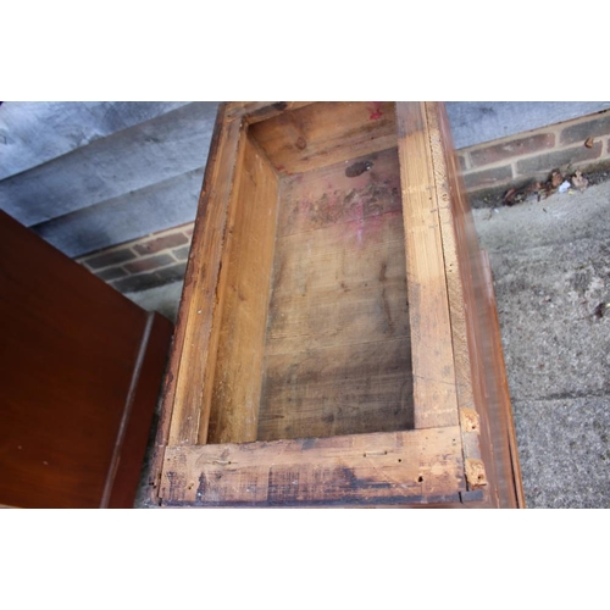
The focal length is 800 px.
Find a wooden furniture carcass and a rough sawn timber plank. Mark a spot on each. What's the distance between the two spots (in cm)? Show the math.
Wooden furniture carcass: pixel (337, 322), depth ~ 146.6 cm
Rough sawn timber plank: pixel (426, 272), depth ~ 119.2 cm
Gap across the image ~ 14.6 cm
Depth gap = 146.6 - 119.2 = 27.4 cm
Straight-line distance = sqrt(gap across the image**2 + depth gap**2) = sqrt(14.6**2 + 27.4**2) = 31.0 cm
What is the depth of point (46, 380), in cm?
191.4
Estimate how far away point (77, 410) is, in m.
2.01
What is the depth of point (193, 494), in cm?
117.4
